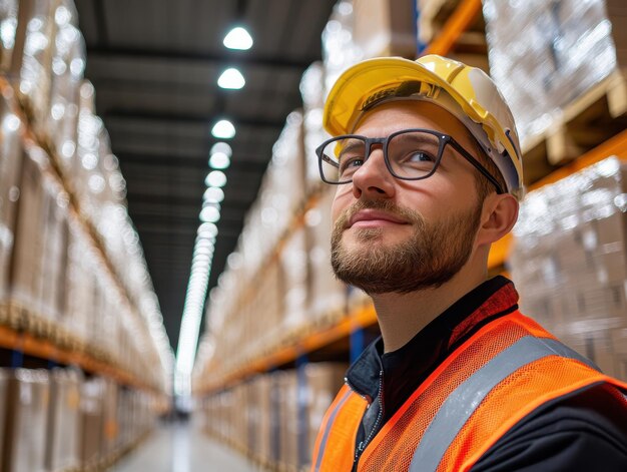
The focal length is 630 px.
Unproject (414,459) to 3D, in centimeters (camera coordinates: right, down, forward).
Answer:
(17, 39, 108)

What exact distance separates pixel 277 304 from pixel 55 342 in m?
2.55

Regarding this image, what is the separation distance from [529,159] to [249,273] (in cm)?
753

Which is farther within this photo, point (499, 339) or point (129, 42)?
point (129, 42)

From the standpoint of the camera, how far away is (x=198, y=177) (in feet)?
45.3

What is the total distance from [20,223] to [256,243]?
5.03 meters

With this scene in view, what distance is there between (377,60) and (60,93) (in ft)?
11.2

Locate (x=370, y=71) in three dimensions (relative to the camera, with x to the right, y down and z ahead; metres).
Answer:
(0.15, -0.42, 1.61)

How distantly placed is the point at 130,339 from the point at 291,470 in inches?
308

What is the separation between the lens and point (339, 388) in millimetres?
4477

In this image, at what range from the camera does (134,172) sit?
44.7ft

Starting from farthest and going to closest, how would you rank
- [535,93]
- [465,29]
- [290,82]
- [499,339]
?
[290,82] → [465,29] → [535,93] → [499,339]

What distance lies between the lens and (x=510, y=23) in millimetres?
2111

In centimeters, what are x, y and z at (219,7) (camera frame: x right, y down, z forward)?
(-112, -274, 751)

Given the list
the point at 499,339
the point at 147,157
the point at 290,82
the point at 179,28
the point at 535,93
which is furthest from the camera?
the point at 147,157

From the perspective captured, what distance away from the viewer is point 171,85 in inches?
376

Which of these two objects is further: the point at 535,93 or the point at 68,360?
the point at 68,360

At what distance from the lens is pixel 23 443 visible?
149 inches

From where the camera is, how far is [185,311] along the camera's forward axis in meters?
33.7

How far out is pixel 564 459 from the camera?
0.88m

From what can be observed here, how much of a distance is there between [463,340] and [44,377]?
398cm

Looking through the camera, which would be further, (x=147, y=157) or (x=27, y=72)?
(x=147, y=157)

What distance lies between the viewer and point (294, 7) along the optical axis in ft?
25.0
